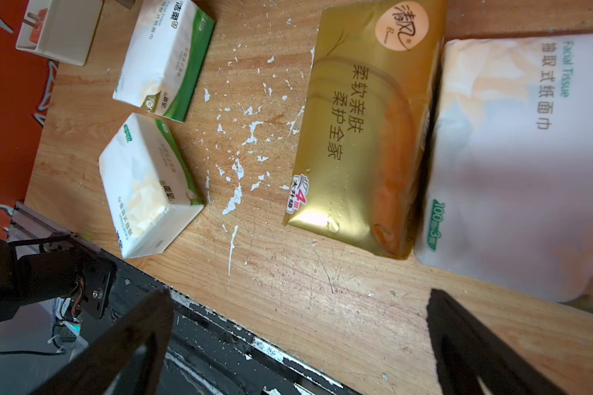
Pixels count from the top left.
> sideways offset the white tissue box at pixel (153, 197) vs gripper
16.0 cm to the left
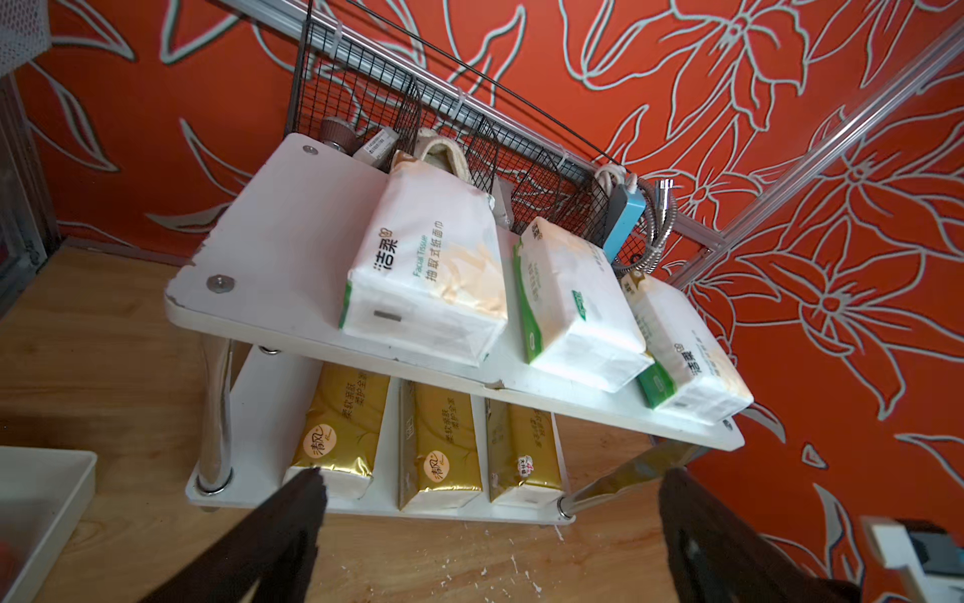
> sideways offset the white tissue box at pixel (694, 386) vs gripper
16.8 cm to the right
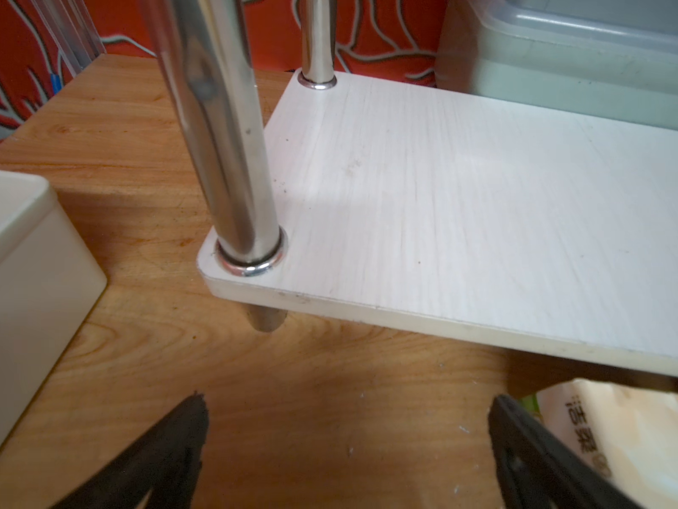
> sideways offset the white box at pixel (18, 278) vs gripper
13.8 cm to the left
